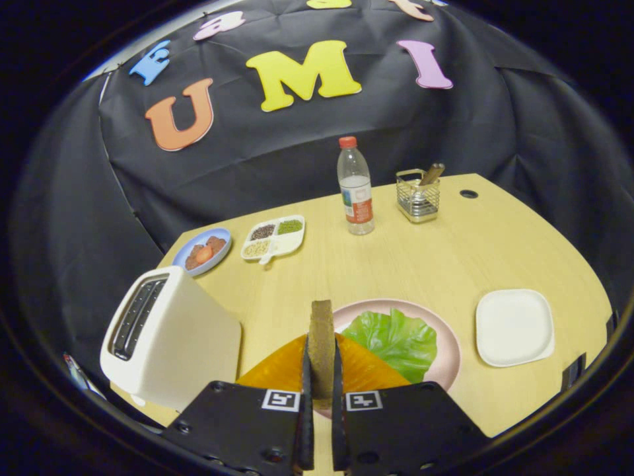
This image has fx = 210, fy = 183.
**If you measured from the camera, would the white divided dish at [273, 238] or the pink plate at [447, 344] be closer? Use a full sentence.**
Between the white divided dish at [273, 238] and the pink plate at [447, 344], the one closer to the camera is the pink plate.

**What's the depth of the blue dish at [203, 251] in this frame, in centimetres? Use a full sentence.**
The picture puts the blue dish at [203, 251] at a depth of 48.9 cm.

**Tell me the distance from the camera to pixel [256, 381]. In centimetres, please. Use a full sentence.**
Looking through the camera, pixel [256, 381] is about 7.3 cm away.

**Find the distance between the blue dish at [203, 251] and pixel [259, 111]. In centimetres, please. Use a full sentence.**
The distance of the blue dish at [203, 251] from pixel [259, 111] is about 55.9 cm.

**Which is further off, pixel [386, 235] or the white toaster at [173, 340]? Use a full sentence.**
Out of pixel [386, 235] and the white toaster at [173, 340], the one further from the camera is pixel [386, 235].

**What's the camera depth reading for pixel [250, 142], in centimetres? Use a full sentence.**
The distance between the camera and pixel [250, 142] comes out to 65.8 cm.

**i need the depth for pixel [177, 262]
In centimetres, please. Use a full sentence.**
Along the camera's viewing axis, pixel [177, 262] is 52.2 cm out.

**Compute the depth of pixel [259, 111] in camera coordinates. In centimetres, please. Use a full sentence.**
From the viewpoint of this photo, pixel [259, 111] is 59.3 cm away.

